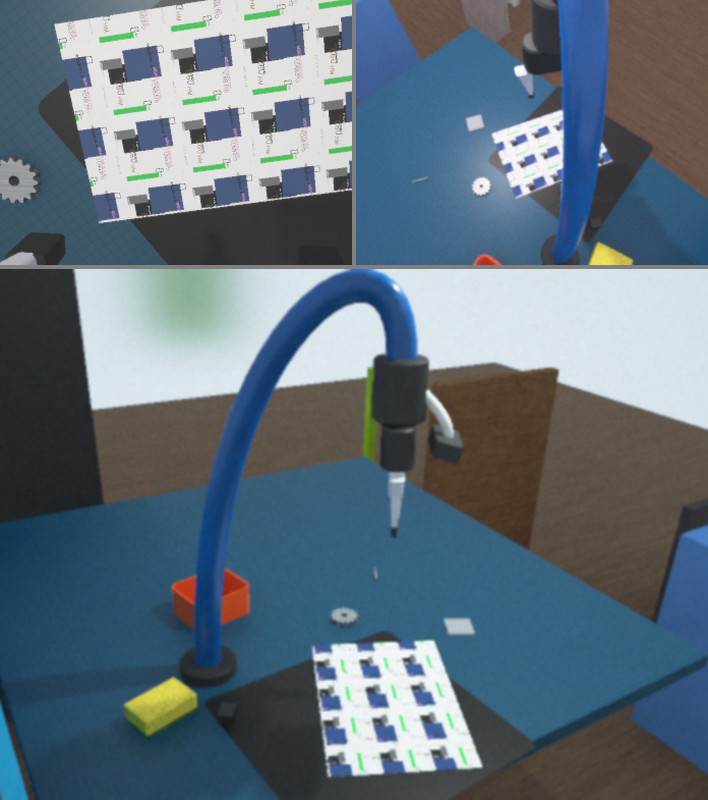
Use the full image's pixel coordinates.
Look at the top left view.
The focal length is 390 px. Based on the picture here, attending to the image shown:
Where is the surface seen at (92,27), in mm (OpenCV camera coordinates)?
(-81, -101, 394)

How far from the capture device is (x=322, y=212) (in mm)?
405

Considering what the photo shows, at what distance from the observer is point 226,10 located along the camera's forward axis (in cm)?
38.0

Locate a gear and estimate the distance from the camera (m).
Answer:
(8, 183), 0.420 m

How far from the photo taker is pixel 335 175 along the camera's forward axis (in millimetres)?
397

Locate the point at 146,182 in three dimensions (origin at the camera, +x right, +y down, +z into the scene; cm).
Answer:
(-3.2, 5.3, 41.6)

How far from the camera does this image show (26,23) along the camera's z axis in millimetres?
400

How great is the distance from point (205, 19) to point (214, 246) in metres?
0.239

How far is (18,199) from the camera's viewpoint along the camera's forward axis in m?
0.422

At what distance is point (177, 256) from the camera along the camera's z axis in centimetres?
42.8

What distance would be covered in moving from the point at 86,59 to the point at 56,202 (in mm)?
157

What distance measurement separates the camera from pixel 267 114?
0.393 meters

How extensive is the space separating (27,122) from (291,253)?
31.7cm

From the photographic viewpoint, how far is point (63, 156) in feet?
1.379
